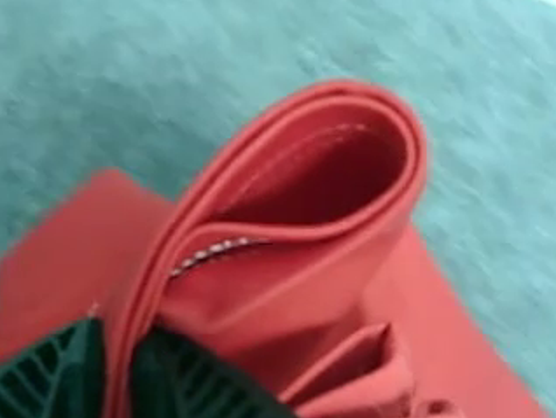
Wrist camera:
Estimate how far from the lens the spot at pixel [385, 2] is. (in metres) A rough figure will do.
From where the picture was taken, the spot at pixel [385, 2] is about 0.35 metres away.

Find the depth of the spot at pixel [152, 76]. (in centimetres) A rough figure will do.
In this image, the depth of the spot at pixel [152, 76] is roughly 34 centimetres.

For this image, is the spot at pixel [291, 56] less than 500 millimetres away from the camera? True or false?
true

